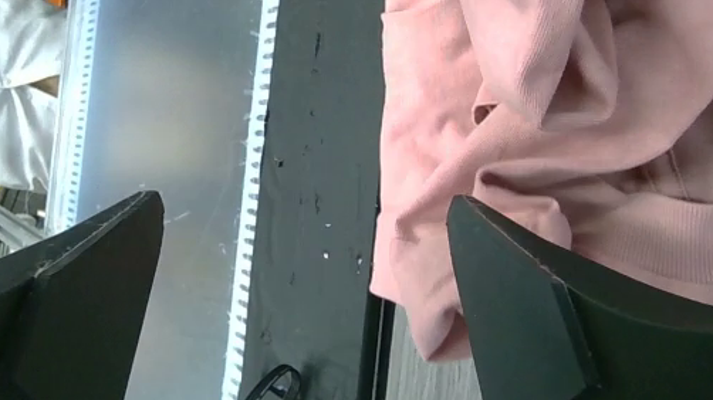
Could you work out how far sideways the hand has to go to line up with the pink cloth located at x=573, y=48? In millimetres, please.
right 70
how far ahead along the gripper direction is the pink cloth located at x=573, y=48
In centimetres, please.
2.8
